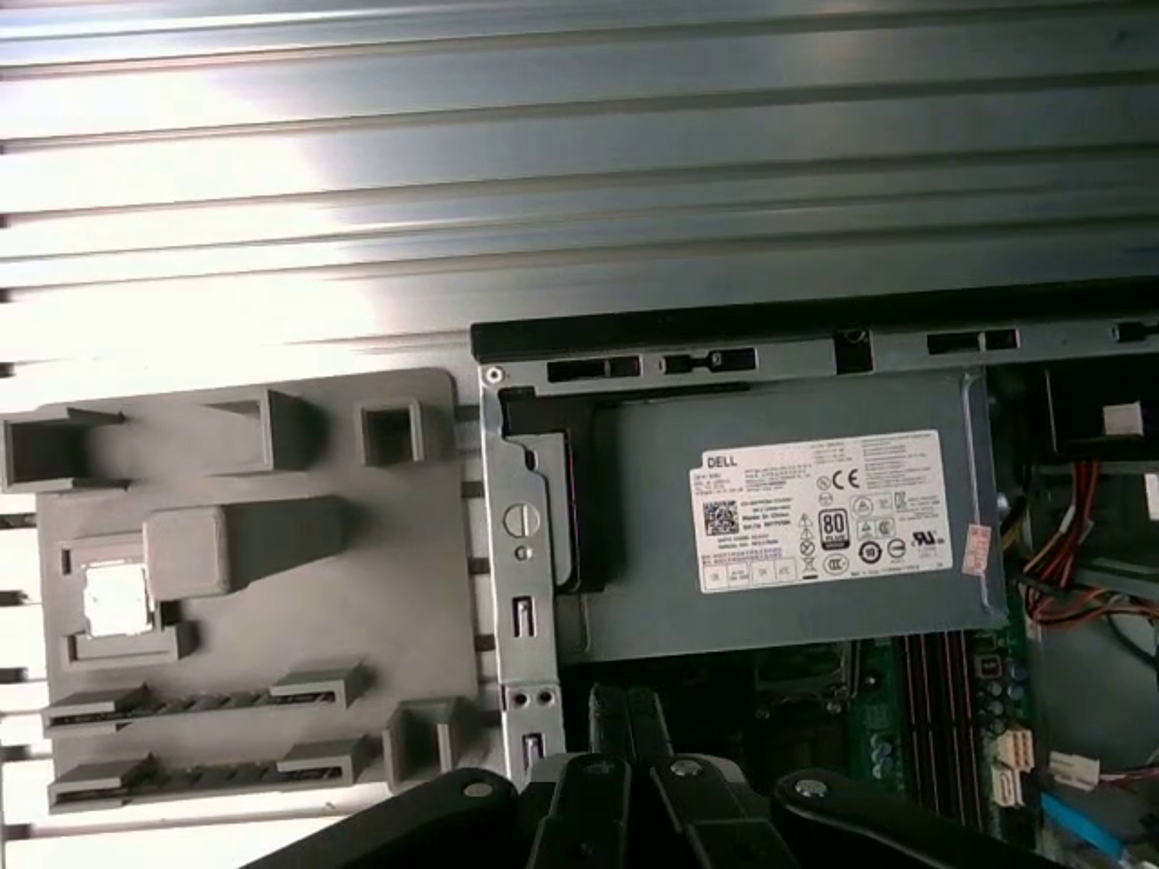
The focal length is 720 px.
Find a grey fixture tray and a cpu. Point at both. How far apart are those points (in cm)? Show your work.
Grey fixture tray: at (254, 542), depth: about 25.6 cm
Cpu: at (113, 598), depth: about 35.3 cm
Offset across the image: about 12.2 cm
Depth offset = 35.3 - 25.6 = 9.7 cm
Straight-line distance = sqrt(offset across the image^2 + depth offset^2) = sqrt(12.2^2 + 9.7^2) = 15.6 cm
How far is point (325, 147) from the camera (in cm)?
38.3
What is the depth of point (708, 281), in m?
0.379
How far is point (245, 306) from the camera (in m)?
0.380
